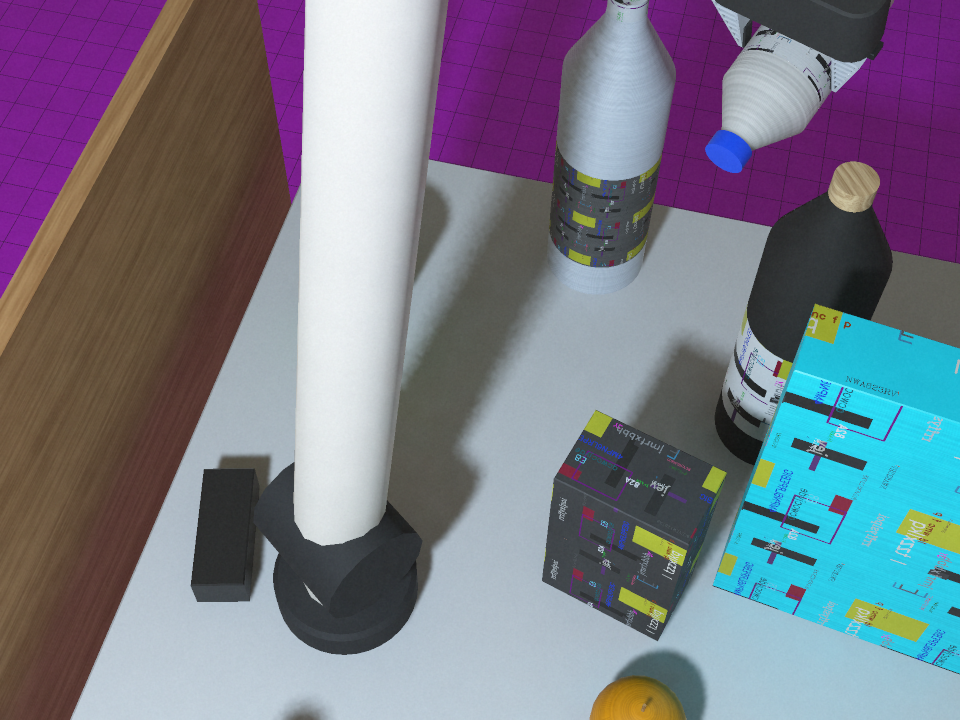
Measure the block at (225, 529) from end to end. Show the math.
True span ~ 10.4 cm
Opposite edges: (219, 601), (231, 469)
Span in the image = sqrt((231 - 219)**2 + (601 - 469)**2) = 133 px
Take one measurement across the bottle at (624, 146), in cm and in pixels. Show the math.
True span ~ 8.6 cm
Opposite edges: (556, 141), (662, 150)
Span in the image = sqrt((662 - 556)**2 + (150 - 141)**2) = 106 px
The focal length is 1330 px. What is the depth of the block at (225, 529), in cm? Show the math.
Distance from the camera = focal length * true span / span in the image = 1330 * 10.4 / 133 = 104.0 cm
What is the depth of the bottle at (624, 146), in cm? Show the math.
Distance from the camera = focal length * true span / span in the image = 1330 * 8.6 / 106 = 107.9 cm
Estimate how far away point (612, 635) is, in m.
1.02
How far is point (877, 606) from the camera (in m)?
0.97
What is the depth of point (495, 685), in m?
1.00
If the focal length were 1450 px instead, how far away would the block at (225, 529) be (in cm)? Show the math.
Distance from the camera = focal length * true span / span in the image = 1450 * 10.4 / 133 = 113.4 cm
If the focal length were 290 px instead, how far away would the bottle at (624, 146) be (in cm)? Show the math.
Distance from the camera = focal length * true span / span in the image = 290 * 8.6 / 106 = 23.5 cm
